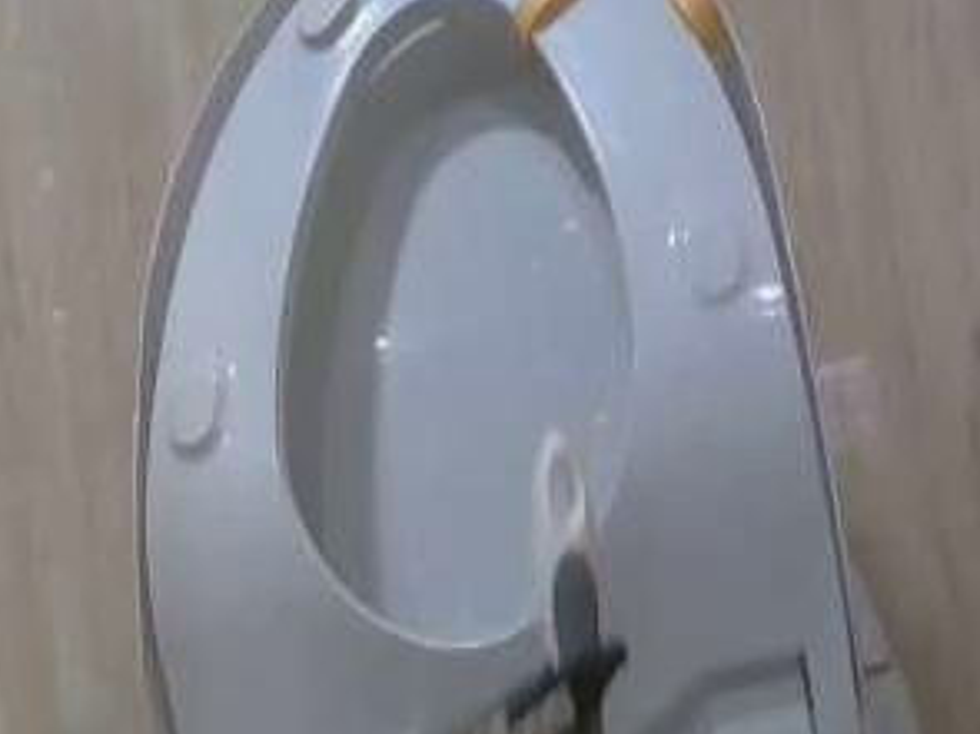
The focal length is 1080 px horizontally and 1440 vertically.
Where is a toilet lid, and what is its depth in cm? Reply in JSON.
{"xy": [453, 240], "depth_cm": 67.1}
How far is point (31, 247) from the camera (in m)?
0.994
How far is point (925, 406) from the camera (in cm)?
84.1
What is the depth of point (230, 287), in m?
0.622
